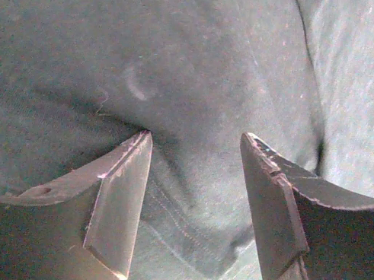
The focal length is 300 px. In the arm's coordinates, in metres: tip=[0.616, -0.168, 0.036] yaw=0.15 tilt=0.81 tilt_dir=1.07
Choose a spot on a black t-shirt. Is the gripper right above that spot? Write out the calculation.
Black t-shirt: at (181, 30)
Going straight down, the gripper lands at: (184, 132)
Offset right in the picture ~ 0.001 m
Offset up in the picture ~ 0.053 m
Picture right, in the arm's axes = (cos(yaw), sin(yaw)) = (cos(0.15), sin(0.15)) = (0.989, 0.149)
Picture up, in the arm's axes = (-sin(yaw), cos(yaw)) = (-0.149, 0.989)
Move = offset right * picture right + offset up * picture up = 0.001 * (0.989, 0.149) + 0.053 * (-0.149, 0.989) = (-0.007, 0.053) m
Goal = tip + move = (0.616, -0.168) + (-0.007, 0.053) = (0.609, -0.115) m
Length of the move = sqrt((-0.007)**2 + 0.053**2) = 0.053 m
Lined up (within 0.02 m)? 0.053 >= 0.02, so no
